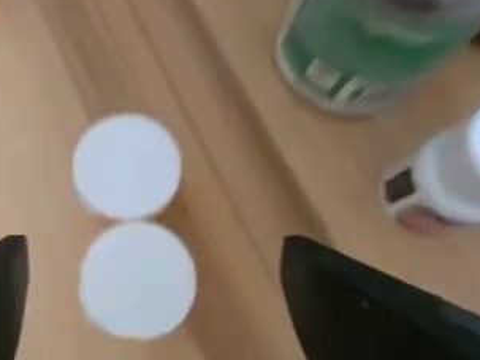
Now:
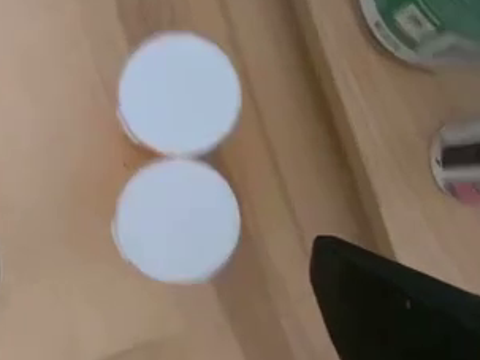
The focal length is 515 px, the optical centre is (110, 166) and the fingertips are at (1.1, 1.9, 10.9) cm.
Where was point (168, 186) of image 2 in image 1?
[124, 247]
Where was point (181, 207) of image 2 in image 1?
[138, 264]
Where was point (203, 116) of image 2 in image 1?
[148, 181]
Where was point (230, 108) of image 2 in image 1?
[173, 170]
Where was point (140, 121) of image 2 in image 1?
[93, 192]
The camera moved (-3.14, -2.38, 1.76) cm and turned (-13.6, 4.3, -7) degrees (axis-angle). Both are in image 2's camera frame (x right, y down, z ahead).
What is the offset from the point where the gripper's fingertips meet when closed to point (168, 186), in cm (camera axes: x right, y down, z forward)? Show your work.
In image 1: (124, 247)
Lens distortion: small
Without the rotation = (124, 247) rotated by (13.6, -4.3, 7) degrees = (83, 123)
Shift in x = 83 − 168 = -85 px
Pixels from centre = 83 − 110 = -27 px
Depth = (focal length × move right − pixels from centre × move ahead) / shift = (515 × (-3.14) − (-27) × 1.76) / (-85) = (-1617.1 − (-47.52)) / (-85) = -1569.58 / (-85) = 18.5 cm
Right of the camera = (x − centre x) × depth / focal length = (168 − 110) × 18.5 / 515 = 2.1 cm
Down from the camera = (y − centre y) × depth / focal length = (186 − 166) × 18.5 / 515 = 0.7 cm
Offset = (right, down, depth) − fingertips = (2.1, 0.7, 18.5) − (1.1, 1.9, 10.9) = (1.0, -1.2, 7.6) cm
Would closing now pinch that exact spot? no
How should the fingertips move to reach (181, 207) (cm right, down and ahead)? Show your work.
In image 1: (138, 264)
Lens distortion: small
Without the rotation = (138, 264) rotated by (13.6, -4.3, 7) degrees = (95, 141)
Shift in x = 95 − 181 = -86 px
Pixels from centre = 95 − 110 = -15 px
Depth = (focal length × move right − pixels from centre × move ahead) / shift = (515 × (-3.14) − (-15) × 1.76) / (-86) = (-1617.1 − (-26.4)) / (-86) = -1590.7 / (-86) = 18.5 cm
Right of the camera = (x − centre x) × depth / focal length = (181 − 110) × 18.5 / 515 = 2.6 cm
Down from the camera = (y − centre y) × depth / focal length = (207 − 166) × 18.5 / 515 = 1.5 cm
Offset = (right, down, depth) − fingertips = (2.6, 1.5, 18.5) − (1.1, 1.9, 10.9) = (1.5, -0.4, 7.6) cm
Would closing now pinch that exact spot? no
